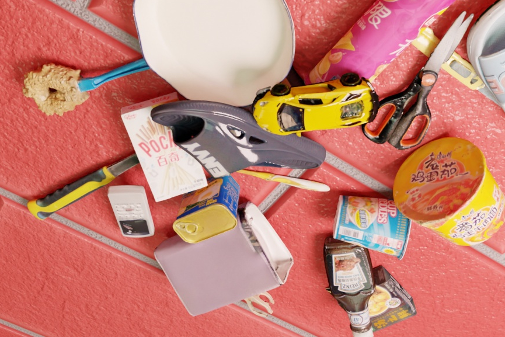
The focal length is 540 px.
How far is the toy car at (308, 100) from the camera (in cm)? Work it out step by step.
Edge pixels: (253, 115), (377, 95)
Real size across the line of sight ~ 15.6 cm
Apparent size = sqrt((377 - 253)**2 + (115 - 95)**2) = 126 px
Distance = focal length * real size / apparent size = 540 * 15.6 / 126 = 66.9 cm
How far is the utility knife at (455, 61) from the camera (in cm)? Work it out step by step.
Edge pixels: (418, 34), (496, 101)
Real size across the line of sight ~ 13.7 cm
Apparent size = sqrt((496 - 418)**2 + (101 - 34)**2) = 103 px
Distance = focal length * real size / apparent size = 540 * 13.7 / 103 = 71.8 cm
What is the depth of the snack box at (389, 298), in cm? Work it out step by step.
Edge pixels: (379, 265), (379, 329)
Real size across the line of sight ~ 12.0 cm
Apparent size = 329 - 265 = 64 px
Distance = focal length * real size / apparent size = 540 * 12.0 / 64 = 101.2 cm
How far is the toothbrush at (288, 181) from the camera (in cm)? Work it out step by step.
Edge pixels: (236, 171), (329, 189)
Real size across the line of sight ~ 15.1 cm
Apparent size = sqrt((329 - 236)**2 + (189 - 171)**2) = 95 px
Distance = focal length * real size / apparent size = 540 * 15.1 / 95 = 85.8 cm
